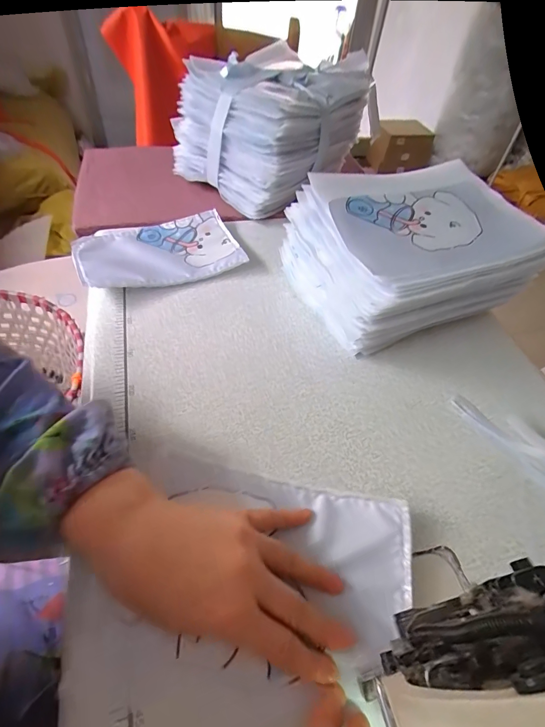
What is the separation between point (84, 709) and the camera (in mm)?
226

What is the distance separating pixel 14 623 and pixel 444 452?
0.470m

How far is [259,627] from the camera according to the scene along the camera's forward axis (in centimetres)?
23.0

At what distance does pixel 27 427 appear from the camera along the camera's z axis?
256mm

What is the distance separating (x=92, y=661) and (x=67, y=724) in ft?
0.101

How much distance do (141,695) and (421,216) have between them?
1.600 ft

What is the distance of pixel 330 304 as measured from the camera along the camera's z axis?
1.357 feet

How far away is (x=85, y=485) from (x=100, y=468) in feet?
0.047

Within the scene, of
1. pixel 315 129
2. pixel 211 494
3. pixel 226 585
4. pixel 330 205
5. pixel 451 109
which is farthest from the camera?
pixel 451 109

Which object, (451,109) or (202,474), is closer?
(202,474)

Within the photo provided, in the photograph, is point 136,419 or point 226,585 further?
point 136,419

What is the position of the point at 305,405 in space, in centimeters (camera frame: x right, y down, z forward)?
(3.4, 4.3, 38.3)

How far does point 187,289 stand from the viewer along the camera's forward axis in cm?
47.0

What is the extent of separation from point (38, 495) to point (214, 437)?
0.152 metres

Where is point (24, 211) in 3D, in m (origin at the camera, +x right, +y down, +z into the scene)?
(-0.936, -0.573, 1.403)

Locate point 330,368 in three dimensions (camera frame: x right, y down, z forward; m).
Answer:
(0.064, 0.006, 0.413)

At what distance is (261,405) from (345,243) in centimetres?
18.5

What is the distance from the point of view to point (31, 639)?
374mm

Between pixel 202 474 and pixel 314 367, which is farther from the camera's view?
pixel 314 367

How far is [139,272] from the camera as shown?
0.463 m

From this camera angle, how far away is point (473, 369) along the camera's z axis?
1.414 feet

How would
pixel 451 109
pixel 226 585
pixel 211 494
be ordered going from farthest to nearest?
pixel 451 109
pixel 211 494
pixel 226 585

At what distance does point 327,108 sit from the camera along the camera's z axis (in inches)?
20.66
